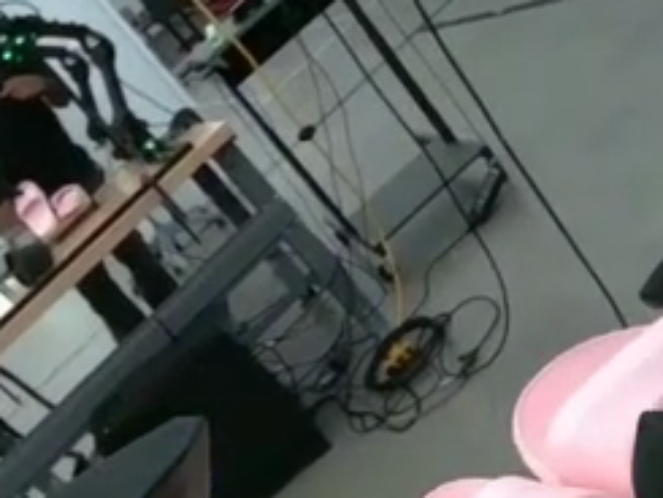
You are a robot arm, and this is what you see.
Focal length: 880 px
The depth of the surface at (x=612, y=115) is 2.89 metres.
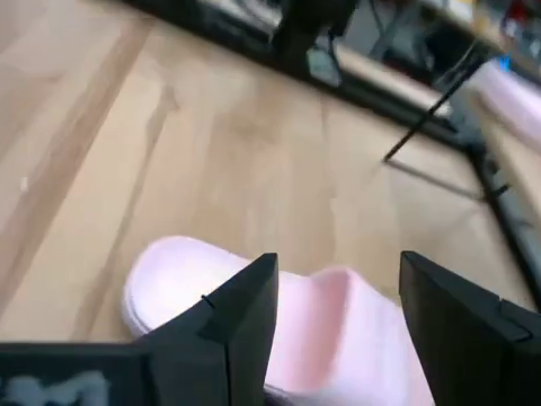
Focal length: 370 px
The depth of the surface at (x=502, y=90) is 0.34 metres.
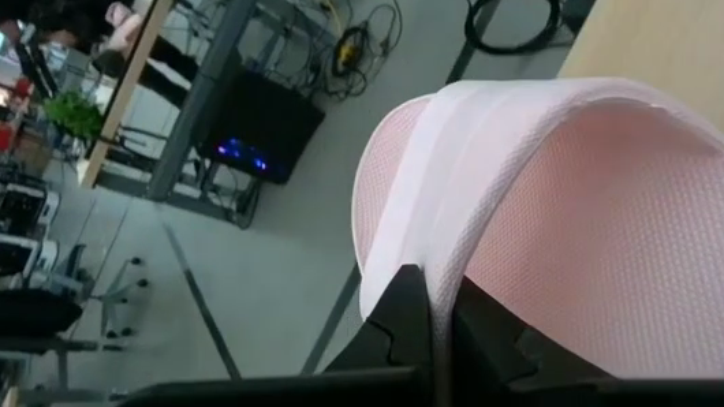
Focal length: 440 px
The depth of the surface at (x=368, y=37) is 2.21 metres.
